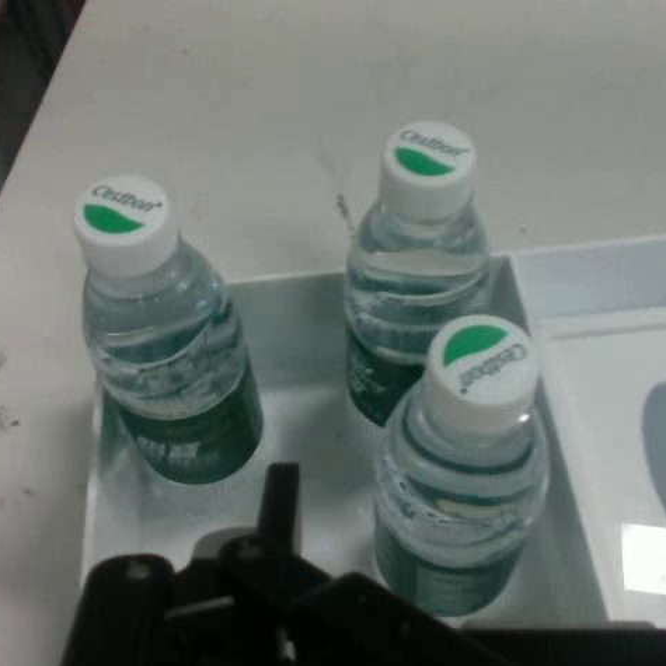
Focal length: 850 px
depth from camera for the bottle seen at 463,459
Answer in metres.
About 0.262 m from the camera.
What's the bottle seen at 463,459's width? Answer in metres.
It measures about 0.057 m.
